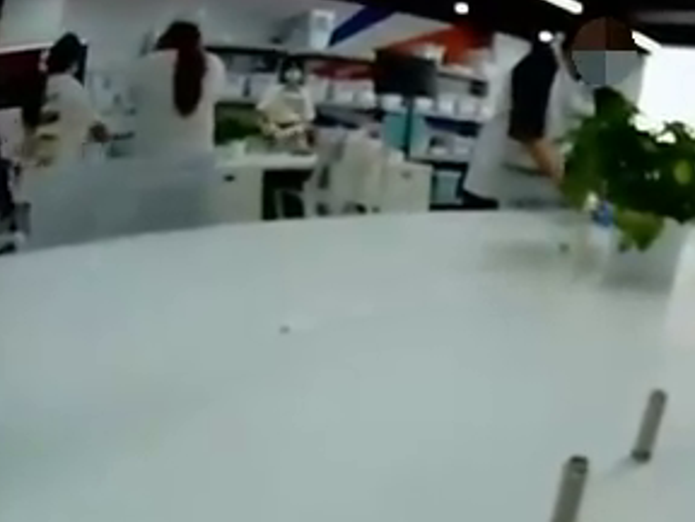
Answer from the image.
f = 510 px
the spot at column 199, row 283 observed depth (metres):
0.7
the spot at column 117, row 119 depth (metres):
4.6
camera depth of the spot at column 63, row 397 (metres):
0.4
